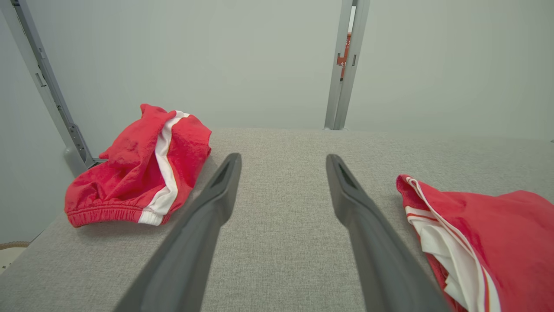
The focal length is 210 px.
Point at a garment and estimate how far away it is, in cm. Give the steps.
Pixel: (135, 187)
Edge pixels: (102, 221), (195, 117)
Span in the image = √((195 − 102)² + (221 − 117)²) = 140 px
True span ≈ 16.4 cm
Distance from the camera = focal length × true span ÷ span in the image = 210 × 16.4 ÷ 140 = 24.6 cm
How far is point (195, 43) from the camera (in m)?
0.65
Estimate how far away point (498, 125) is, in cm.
78.7
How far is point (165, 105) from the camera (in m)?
0.74
